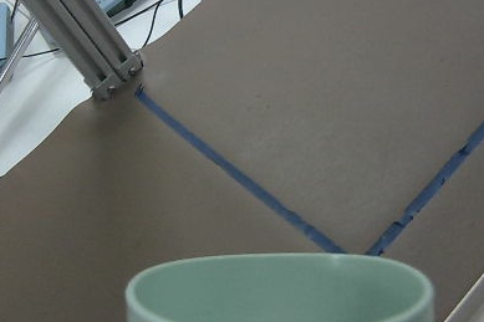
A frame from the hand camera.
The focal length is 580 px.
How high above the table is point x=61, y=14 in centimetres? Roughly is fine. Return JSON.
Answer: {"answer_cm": 12}
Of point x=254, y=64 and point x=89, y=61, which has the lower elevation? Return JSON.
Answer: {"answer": "point x=254, y=64"}
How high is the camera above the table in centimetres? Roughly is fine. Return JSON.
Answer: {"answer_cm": 41}
